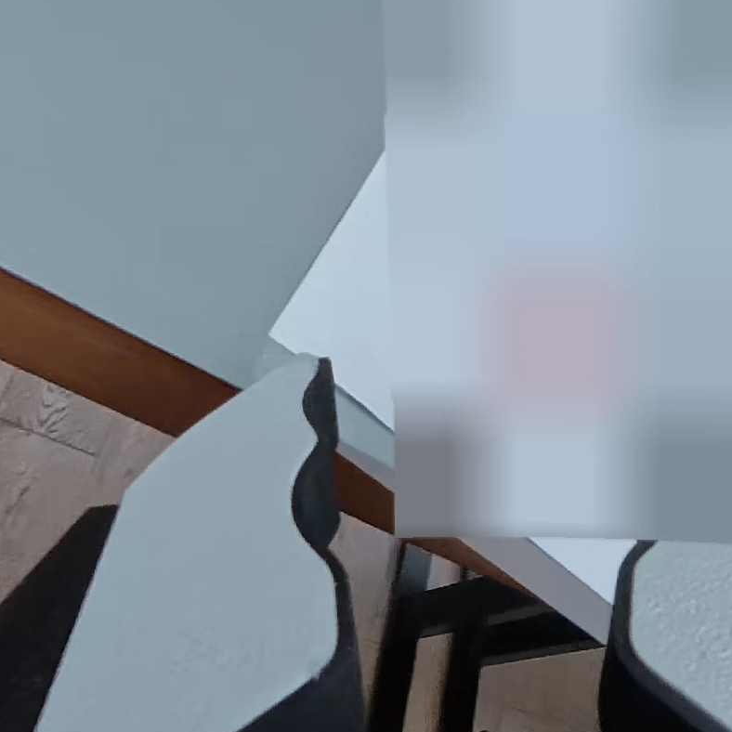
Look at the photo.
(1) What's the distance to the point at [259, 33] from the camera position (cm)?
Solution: 20.2 centimeters.
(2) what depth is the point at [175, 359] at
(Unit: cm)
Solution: 15.4 centimeters.
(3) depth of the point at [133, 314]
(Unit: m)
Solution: 0.152 meters.
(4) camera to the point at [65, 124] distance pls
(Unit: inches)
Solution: 6.3 inches.
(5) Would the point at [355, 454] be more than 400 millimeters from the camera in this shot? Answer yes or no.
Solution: No.
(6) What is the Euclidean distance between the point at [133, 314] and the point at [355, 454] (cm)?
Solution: 5.4 centimeters.
